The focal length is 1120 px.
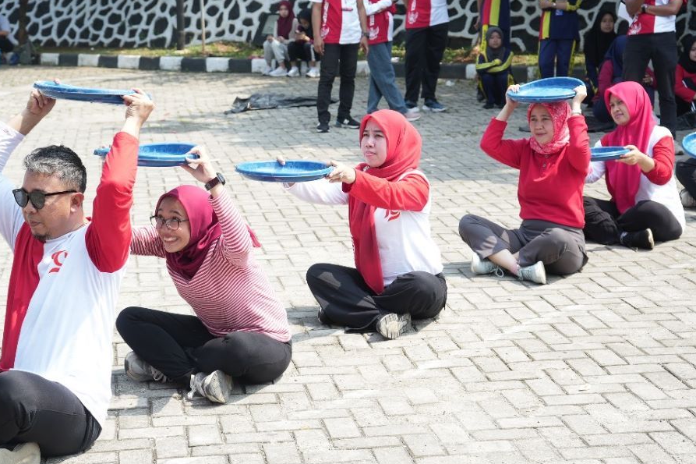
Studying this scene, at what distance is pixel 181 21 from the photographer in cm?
2095

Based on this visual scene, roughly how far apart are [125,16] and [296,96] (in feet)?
28.5

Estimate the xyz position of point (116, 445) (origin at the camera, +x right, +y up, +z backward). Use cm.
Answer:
(-94, -87, -454)

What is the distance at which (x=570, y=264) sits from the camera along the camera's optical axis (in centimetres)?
702

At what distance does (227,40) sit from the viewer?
21.3 meters

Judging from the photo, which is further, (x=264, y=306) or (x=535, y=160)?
(x=535, y=160)

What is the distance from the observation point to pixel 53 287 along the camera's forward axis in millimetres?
4264

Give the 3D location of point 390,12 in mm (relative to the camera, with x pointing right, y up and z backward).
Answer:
(488, 2551, -12966)

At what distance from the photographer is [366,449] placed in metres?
4.51

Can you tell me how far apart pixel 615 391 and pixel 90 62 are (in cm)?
1723

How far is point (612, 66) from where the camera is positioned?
1290cm

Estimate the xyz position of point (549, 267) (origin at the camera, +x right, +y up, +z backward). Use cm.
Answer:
(127, -22, -707)

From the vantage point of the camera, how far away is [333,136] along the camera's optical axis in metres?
12.3

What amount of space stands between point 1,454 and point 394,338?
2379mm

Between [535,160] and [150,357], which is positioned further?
[535,160]

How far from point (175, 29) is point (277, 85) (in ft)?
18.9

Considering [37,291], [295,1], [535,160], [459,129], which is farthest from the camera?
[295,1]

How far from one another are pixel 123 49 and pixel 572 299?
17.4 meters

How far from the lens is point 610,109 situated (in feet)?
25.8

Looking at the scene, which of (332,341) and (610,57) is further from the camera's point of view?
(610,57)

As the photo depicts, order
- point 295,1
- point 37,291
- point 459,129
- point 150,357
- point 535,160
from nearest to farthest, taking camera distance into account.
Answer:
point 37,291 < point 150,357 < point 535,160 < point 459,129 < point 295,1

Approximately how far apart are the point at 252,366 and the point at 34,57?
17986 millimetres

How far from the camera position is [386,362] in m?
5.56
